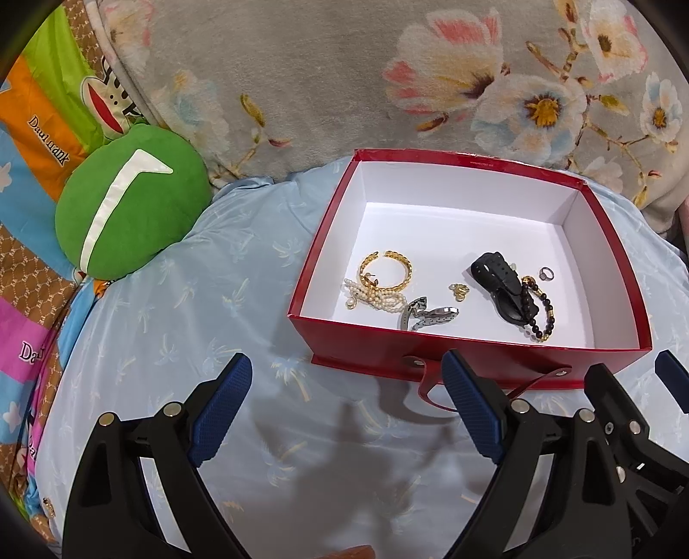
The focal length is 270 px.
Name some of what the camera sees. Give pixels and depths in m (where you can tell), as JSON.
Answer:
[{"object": "silver watch band", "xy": [427, 316]}, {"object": "silver ring", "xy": [546, 271]}, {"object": "dark bead bracelet", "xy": [540, 314]}, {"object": "green round cushion", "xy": [129, 206], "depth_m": 0.358}, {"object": "gold bangle", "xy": [387, 271]}, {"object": "small gold charm", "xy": [458, 291], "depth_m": 0.269}]

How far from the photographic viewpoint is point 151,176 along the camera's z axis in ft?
1.235

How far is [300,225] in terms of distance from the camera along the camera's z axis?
0.371 meters

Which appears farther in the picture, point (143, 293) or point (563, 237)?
point (143, 293)

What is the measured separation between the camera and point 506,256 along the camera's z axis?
0.945 ft

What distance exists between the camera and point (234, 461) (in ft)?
0.612

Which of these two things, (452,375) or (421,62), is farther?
(421,62)

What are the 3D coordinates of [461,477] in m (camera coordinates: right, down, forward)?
(0.097, 0.164, 0.158)

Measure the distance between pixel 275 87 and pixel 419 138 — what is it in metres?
0.247

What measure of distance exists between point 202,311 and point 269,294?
0.096 m

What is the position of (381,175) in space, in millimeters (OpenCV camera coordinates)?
(50, -140, 336)

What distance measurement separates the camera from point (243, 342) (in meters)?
0.274

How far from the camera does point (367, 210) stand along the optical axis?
0.371m

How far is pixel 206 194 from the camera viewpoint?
483mm

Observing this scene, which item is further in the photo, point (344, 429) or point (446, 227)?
point (446, 227)

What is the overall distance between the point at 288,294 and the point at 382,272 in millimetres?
114

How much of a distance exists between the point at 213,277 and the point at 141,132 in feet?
1.250

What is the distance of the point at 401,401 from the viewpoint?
214 millimetres
